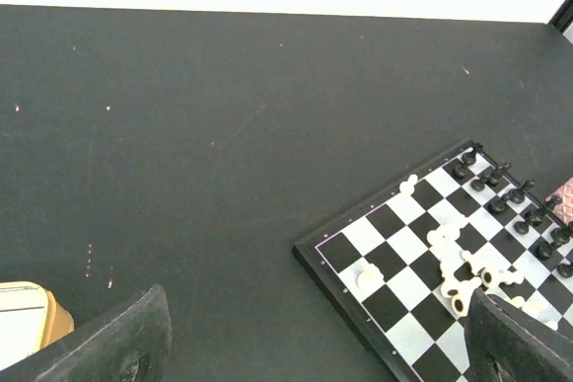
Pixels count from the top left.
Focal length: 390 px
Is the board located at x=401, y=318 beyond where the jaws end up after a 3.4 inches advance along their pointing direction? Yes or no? yes
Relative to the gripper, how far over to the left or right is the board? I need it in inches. 2.8 inches to the right
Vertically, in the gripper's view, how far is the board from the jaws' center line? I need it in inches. 7.1 inches down
